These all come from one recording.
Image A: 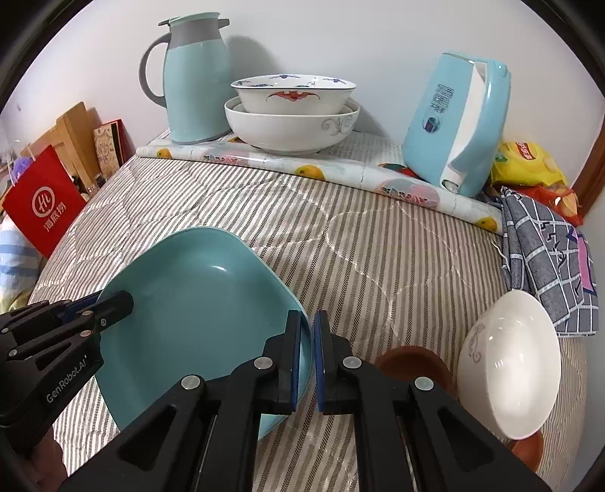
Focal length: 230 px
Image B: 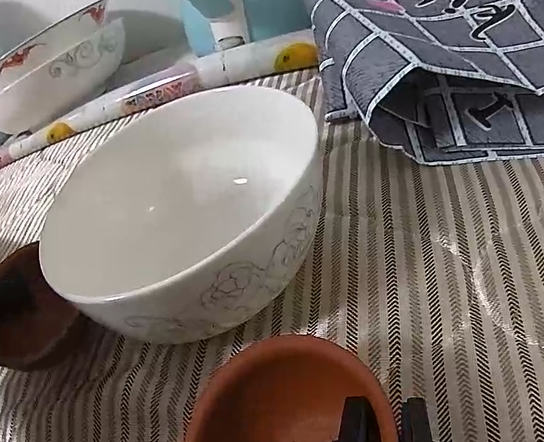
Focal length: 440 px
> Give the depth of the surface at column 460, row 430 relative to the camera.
4.7 inches
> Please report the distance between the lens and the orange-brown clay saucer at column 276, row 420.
4.8 inches
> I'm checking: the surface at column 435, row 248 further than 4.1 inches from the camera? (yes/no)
Yes
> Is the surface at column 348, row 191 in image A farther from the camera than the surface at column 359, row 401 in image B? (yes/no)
Yes
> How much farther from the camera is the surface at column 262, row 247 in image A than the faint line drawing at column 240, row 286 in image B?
3.2 inches
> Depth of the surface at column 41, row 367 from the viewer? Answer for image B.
7.1 inches
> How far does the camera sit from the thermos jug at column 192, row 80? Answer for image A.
9.8 inches
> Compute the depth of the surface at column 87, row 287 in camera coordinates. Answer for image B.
6.2 inches
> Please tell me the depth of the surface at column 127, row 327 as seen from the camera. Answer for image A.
5.1 inches
